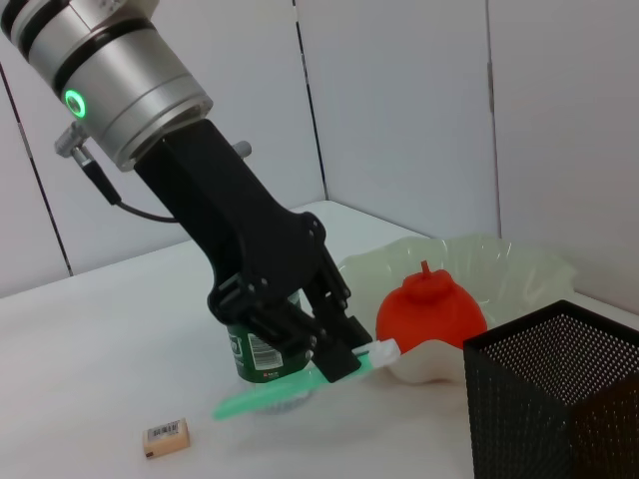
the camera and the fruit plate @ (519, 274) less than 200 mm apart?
No.

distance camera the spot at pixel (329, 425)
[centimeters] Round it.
45

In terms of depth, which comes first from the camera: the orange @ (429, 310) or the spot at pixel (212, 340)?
orange @ (429, 310)

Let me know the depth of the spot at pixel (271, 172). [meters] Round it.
0.94

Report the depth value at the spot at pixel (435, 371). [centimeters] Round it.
45

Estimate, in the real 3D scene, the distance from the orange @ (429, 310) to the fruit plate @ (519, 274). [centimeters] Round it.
13

